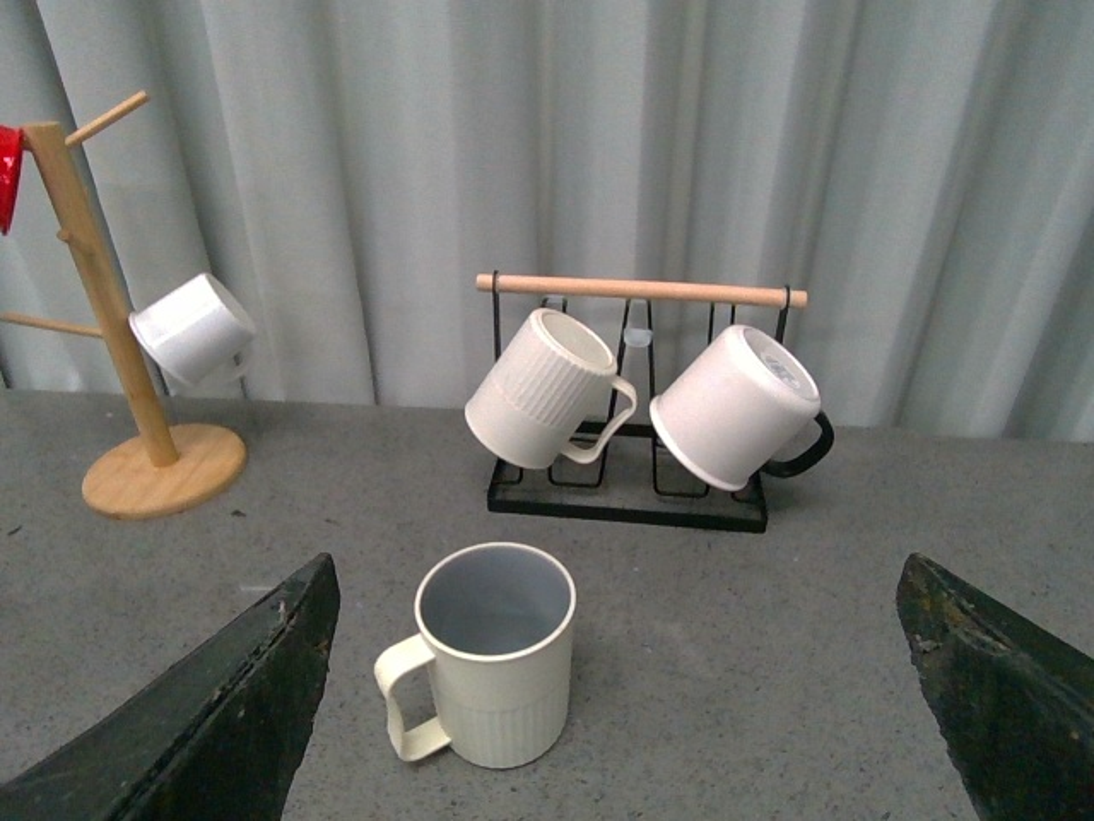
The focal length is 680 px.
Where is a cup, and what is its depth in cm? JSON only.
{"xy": [496, 659], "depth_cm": 31.9}
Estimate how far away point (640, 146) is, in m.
0.562
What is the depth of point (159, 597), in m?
0.477
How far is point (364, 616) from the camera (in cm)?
46.4
